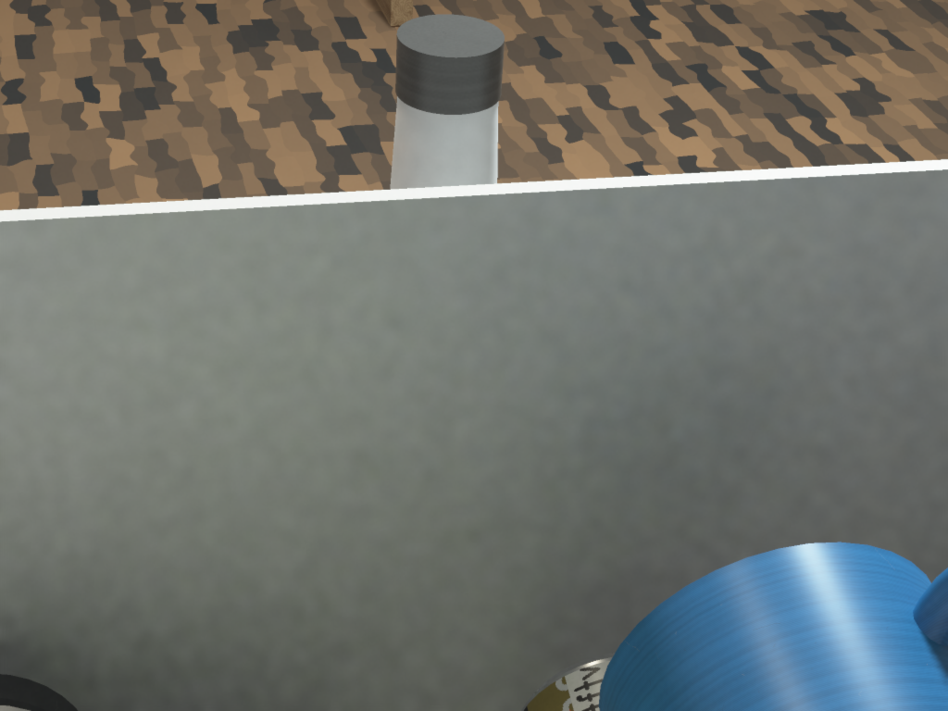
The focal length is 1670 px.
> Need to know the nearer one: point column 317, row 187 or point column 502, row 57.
point column 502, row 57
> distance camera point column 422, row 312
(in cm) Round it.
43
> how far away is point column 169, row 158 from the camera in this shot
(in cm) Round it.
219
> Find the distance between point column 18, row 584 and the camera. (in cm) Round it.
45
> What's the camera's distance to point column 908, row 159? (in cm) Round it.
230
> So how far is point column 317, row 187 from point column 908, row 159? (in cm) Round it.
82
